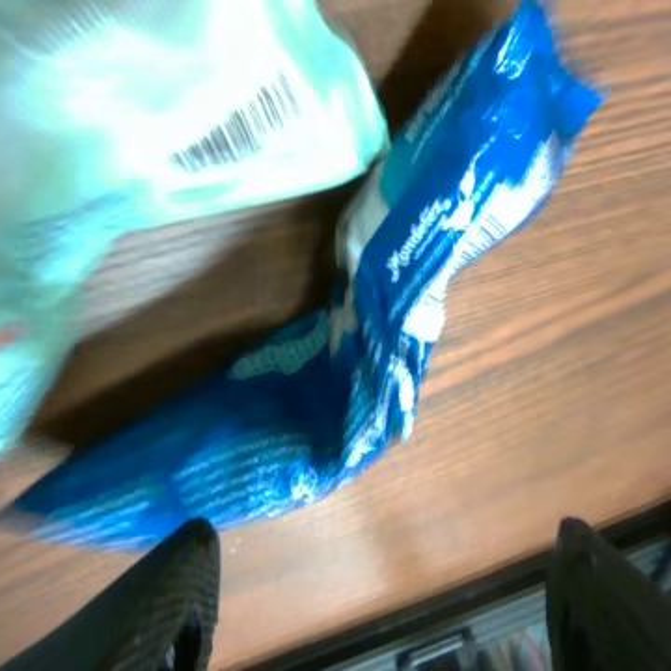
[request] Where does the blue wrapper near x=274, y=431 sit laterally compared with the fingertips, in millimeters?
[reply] Left by 24 mm.
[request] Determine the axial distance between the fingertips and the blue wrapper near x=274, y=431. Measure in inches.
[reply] 2.0 in.
